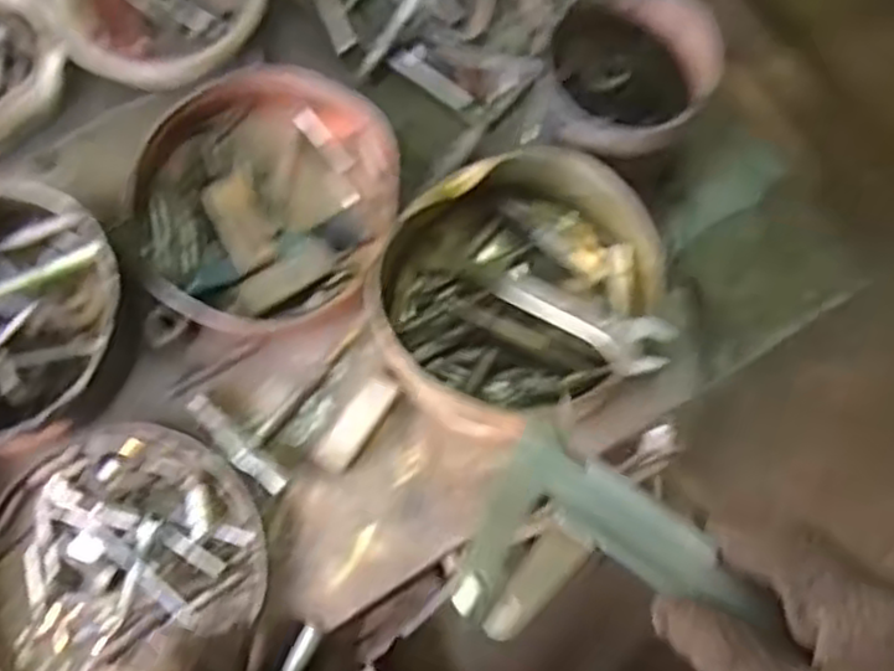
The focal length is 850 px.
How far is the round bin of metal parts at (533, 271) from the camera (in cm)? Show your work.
Edges: (366, 291), (665, 289)
True size ≈ 21.6 cm
Apparent size = √((665 − 366)² + (291 − 289)²) = 299 px
Depth = focal length × true size / apparent size = 850 × 21.6 / 299 = 61.4 cm
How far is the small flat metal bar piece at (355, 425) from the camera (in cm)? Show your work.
Edges: (390, 380), (324, 470)
True size ≈ 8.5 cm
Apparent size = √((390 − 324)² + (470 − 380)²) = 112 px
Depth = focal length × true size / apparent size = 850 × 8.5 / 112 = 64.5 cm
